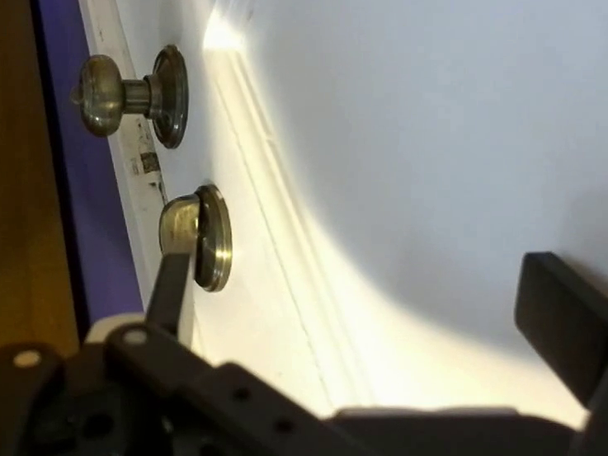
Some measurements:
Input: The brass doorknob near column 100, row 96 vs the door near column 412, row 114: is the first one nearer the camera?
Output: No
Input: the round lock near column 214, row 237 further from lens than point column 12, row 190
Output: No
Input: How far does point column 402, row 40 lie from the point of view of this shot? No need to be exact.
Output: 0.22 m
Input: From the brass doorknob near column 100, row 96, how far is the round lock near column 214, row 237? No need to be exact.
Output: 0.12 m
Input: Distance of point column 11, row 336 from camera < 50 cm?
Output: No
